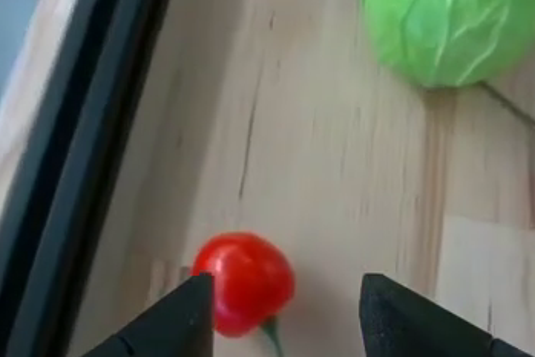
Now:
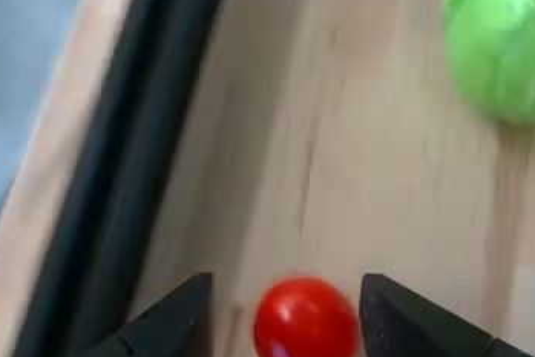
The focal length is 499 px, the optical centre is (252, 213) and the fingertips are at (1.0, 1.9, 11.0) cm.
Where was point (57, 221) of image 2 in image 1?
[9, 204]
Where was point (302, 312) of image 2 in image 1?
[236, 262]
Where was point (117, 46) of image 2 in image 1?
[67, 37]
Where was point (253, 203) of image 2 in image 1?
[199, 175]
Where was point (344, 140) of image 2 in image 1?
[281, 114]
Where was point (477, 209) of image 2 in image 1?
[407, 169]
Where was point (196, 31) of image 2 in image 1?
[143, 20]
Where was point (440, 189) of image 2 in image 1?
[372, 152]
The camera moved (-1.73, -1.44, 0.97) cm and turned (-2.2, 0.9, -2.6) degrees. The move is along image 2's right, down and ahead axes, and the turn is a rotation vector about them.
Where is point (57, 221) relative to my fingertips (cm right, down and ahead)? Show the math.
Same point in image 1: (9, 204)
Lens distortion: small
Corrected for the turn = (9, 204) rotated by (2.2, -0.9, 2.6) degrees = (0, 173)
Disparity in x = 0 - 57 = -57 px
Pixels from centre = 0 - 252 = -252 px
Depth = (focal length * move right - pixels from centre * move ahead) / disparity = (499 * (-1.73) - (-252) * 0.97) / (-57) = (-863.27 - (-244.44)) / (-57) = -618.83 / (-57) = 10.9 cm
Right of the camera = (x - centre x) * depth / focal length = (57 - 252) * 10.9 / 499 = -4.3 cm
Down from the camera = (y - centre y) * depth / focal length = (221 - 213) * 10.9 / 499 = 0.2 cm
Offset = (right, down, depth) - fingertips = (-4.3, 0.2, 10.9) - (1.0, 1.9, 11.0) = (-5.3, -1.7, -0.1) cm
Would closing now pinch that exact spot? no
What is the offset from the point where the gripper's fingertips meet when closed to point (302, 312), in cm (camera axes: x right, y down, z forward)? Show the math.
Same point in image 1: (236, 262)
Lens distortion: small
Corrected for the turn = (236, 262) rotated by (2.2, -0.9, 2.6) degrees = (226, 242)
Disparity in x = 226 - 302 = -76 px
Pixels from centre = 226 - 252 = -26 px
Depth = (focal length * move right - pixels from centre * move ahead) / disparity = (499 * (-1.73) - (-26) * 0.97) / (-76) = (-863.27 - (-25.22)) / (-76) = -838.05 / (-76) = 11.0 cm
Right of the camera = (x - centre x) * depth / focal length = (302 - 252) * 11.0 / 499 = 1.1 cm
Down from the camera = (y - centre y) * depth / focal length = (312 - 213) * 11.0 / 499 = 2.2 cm
Offset = (right, down, depth) - fingertips = (1.1, 2.2, 11.0) - (1.0, 1.9, 11.0) = (0.1, 0.3, 0.0) cm
Would closing now pinch that exact spot? yes
